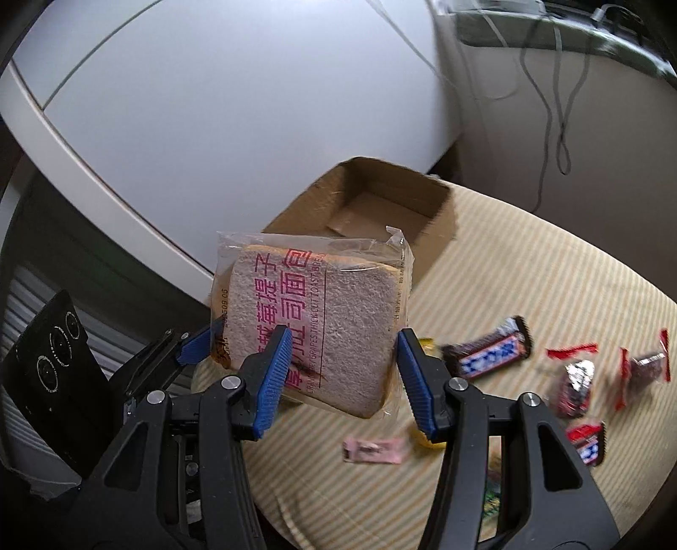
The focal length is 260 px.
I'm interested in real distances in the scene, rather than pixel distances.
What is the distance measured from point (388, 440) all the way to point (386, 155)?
1.430ft

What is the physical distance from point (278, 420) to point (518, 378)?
0.236 meters

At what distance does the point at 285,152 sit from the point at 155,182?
0.174m

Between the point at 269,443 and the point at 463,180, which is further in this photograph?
the point at 463,180

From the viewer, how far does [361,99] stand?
34.8 cm

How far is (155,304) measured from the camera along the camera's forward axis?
1.310ft

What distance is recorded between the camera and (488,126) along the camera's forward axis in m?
0.474

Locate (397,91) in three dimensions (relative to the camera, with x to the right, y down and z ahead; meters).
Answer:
(0.102, -0.313, 0.380)

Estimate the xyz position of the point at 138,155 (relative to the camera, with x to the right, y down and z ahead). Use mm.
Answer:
(-217, -120, 198)

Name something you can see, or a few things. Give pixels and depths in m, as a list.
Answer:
- chocolate bar (487, 351): 0.178 m
- cardboard box (381, 207): 0.334 m
- striped tablecloth (550, 275): 0.196 m
- pink sachet (375, 451): 0.183 m

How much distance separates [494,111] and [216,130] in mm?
554

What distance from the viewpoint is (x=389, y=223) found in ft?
1.030

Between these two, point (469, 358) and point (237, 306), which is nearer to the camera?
point (237, 306)

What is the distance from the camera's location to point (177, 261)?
27.8 centimetres

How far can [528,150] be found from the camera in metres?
0.433

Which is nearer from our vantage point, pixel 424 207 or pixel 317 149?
pixel 424 207

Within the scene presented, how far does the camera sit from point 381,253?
0.367ft

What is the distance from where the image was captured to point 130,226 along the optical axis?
22.0 cm
